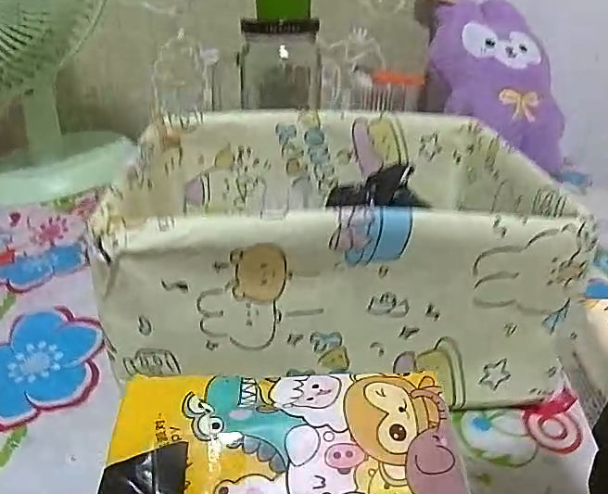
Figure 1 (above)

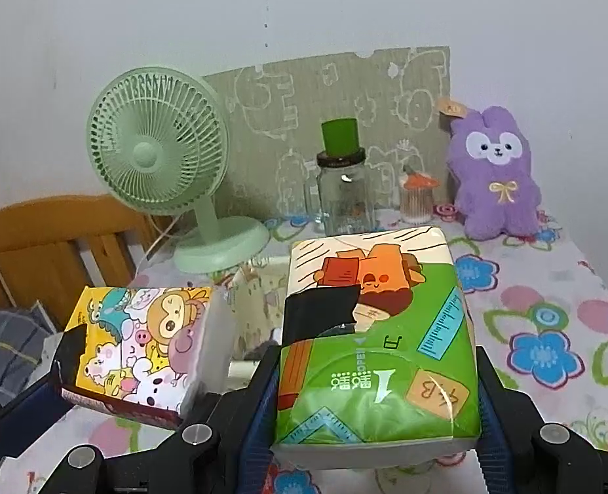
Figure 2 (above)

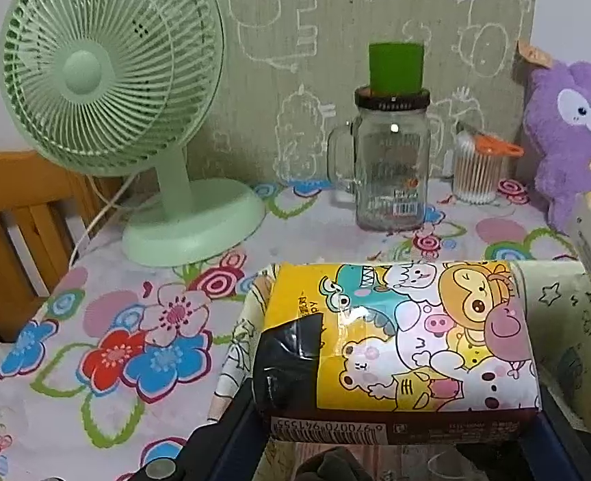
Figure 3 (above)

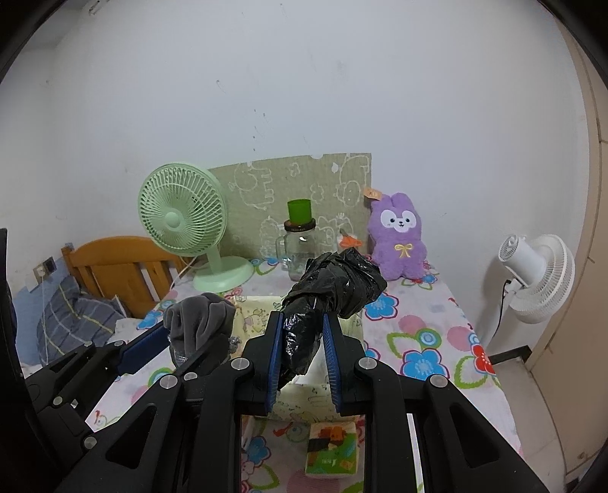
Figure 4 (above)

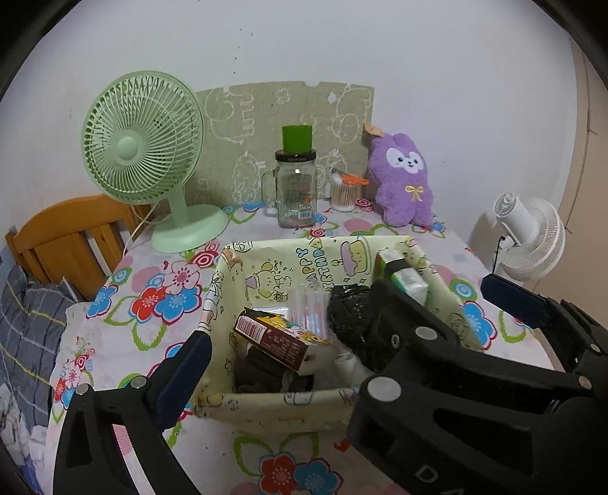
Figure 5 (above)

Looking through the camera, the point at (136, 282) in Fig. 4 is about 77.9 cm away.
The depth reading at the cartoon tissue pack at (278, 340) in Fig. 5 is 15.8 cm.
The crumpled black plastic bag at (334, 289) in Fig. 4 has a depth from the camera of 12.4 cm.
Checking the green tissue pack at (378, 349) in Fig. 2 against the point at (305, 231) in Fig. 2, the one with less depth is the green tissue pack at (378, 349) in Fig. 2.
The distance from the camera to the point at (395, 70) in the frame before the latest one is 41.0 cm.
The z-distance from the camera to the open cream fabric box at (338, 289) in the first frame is 20.6 cm.
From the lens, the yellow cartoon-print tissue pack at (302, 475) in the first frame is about 10.1 cm away.
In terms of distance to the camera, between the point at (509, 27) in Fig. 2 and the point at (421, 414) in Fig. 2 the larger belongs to the point at (509, 27) in Fig. 2.
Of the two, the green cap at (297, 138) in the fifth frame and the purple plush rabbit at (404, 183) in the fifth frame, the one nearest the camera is the green cap.
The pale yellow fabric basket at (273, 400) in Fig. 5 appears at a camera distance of 10.5 cm.
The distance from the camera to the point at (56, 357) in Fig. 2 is 14.0 cm.
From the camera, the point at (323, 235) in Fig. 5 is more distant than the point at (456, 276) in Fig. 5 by 8.9 cm.
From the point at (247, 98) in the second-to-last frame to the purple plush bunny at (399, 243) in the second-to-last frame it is 52.5 cm.
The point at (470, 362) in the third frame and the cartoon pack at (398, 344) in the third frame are 1.9 cm apart.
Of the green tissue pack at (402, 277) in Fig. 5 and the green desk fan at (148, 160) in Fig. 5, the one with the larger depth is the green desk fan.
